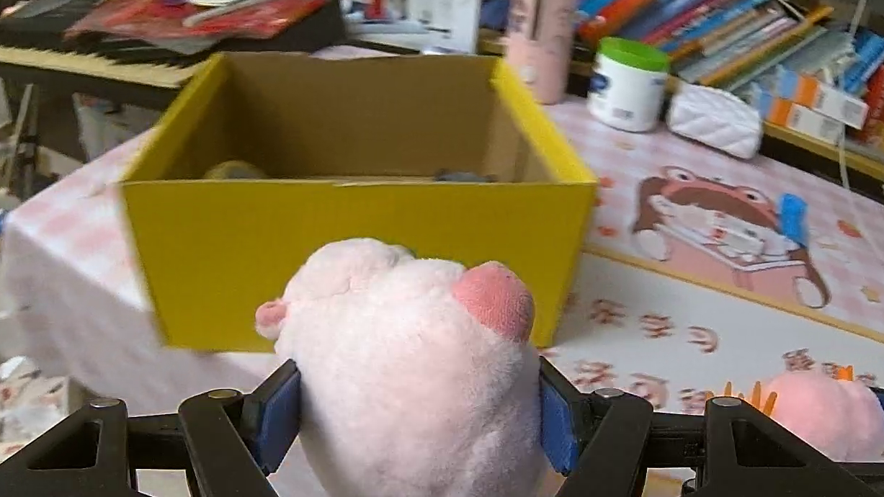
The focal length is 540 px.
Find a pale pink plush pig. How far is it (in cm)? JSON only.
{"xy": [409, 376], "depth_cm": 11.2}
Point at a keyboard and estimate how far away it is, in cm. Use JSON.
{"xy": [79, 50], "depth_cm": 76.3}
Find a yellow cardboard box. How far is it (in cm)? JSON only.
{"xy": [359, 212], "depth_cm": 25.5}
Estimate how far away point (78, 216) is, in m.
0.40
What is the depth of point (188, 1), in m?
0.79
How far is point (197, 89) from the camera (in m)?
0.34
